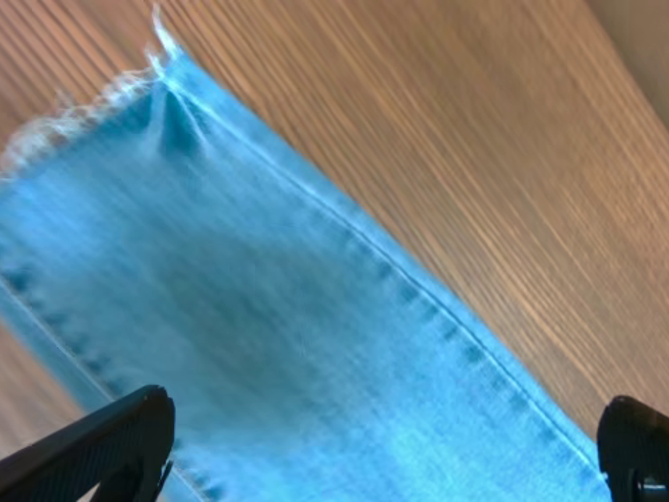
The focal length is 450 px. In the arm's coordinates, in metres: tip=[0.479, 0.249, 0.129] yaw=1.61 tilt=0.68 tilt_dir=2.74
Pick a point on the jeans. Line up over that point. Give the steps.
Jeans: pixel (170, 257)
Going straight down, the gripper lands at: (297, 360)
Error right in the image: about -0.059 m
Error up in the image: about 0.047 m
Image right, in the arm's axes = (cos(yaw), sin(yaw)) = (cos(1.61), sin(1.61)) = (-0.039, 0.999)
Image up, in the arm's axes = (-sin(yaw), cos(yaw)) = (-0.999, -0.039)
Move = error right * image right + error up * image up = -0.059 * (-0.039, 0.999) + 0.047 * (-0.999, -0.039) = (-0.045, -0.061) m
Target = tip + move = (0.479, 0.249) + (-0.045, -0.061) = (0.434, 0.188) m
Distance to move = sqrt((-0.045)^2 + (-0.061)^2) = 0.076 m
Already lined up (within 0.02 m)? 0.076 >= 0.02, so no
